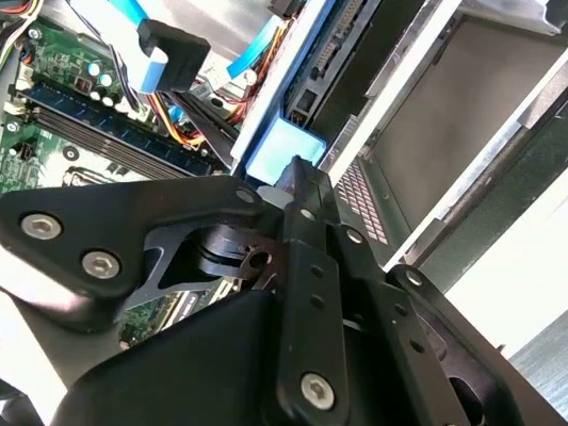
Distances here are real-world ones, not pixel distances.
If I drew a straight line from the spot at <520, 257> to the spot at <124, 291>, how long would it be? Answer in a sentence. The actual distance between the spot at <520, 257> and the spot at <124, 291> is close to 39.8 cm.
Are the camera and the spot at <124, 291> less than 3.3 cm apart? no
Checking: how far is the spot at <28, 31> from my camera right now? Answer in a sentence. The estimated depth of the spot at <28, 31> from the camera is 27.1 cm.
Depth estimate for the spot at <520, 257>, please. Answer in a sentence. From the viewpoint of this photo, the spot at <520, 257> is 38.5 cm away.
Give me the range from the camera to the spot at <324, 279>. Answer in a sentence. From the viewpoint of this photo, the spot at <324, 279> is 9.2 cm away.
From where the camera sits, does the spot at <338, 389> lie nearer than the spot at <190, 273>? yes
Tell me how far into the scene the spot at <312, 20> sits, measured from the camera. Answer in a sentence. The camera is separated from the spot at <312, 20> by 15.1 cm.
